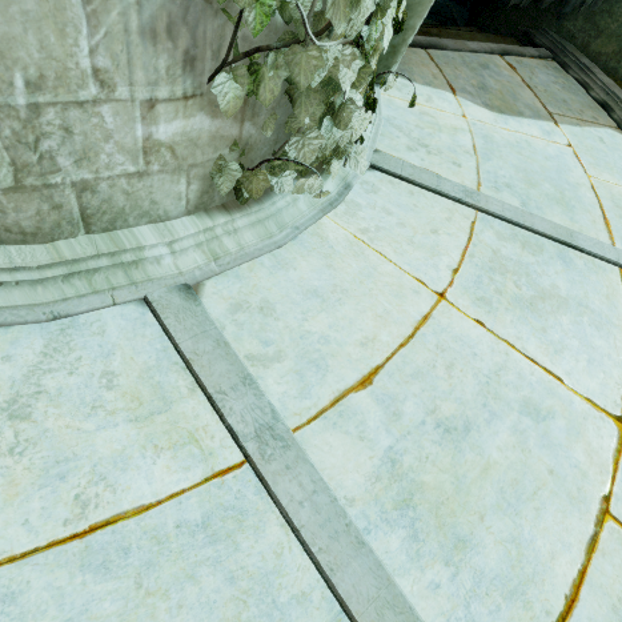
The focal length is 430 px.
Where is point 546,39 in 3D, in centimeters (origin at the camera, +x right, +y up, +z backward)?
(376, 431, -647)

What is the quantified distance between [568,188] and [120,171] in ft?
13.6

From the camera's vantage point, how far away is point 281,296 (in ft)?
8.31

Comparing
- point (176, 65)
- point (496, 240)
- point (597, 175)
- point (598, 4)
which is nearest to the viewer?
point (176, 65)

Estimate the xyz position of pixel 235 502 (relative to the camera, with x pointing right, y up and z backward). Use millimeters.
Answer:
(-317, -822, -1858)

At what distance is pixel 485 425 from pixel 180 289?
6.09 ft

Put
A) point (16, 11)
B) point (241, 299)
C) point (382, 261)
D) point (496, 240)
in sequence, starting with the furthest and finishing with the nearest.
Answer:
point (496, 240), point (382, 261), point (241, 299), point (16, 11)

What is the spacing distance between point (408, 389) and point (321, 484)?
2.44 feet

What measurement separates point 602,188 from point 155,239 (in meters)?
4.57

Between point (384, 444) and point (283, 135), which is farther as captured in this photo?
point (283, 135)

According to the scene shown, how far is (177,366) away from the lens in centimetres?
215

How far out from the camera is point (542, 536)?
2066 millimetres

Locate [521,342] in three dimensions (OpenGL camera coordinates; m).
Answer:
(1.44, -0.22, -2.78)

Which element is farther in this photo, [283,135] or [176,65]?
[283,135]

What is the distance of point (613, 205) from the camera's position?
13.8 feet

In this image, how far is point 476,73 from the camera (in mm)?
5186

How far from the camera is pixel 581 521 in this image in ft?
7.07

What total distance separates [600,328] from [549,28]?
6.00 meters

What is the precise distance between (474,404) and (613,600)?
43.8 inches

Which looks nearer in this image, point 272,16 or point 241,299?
point 272,16

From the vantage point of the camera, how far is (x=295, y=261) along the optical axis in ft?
8.89

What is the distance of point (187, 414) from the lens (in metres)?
2.02

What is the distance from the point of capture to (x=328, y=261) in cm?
278
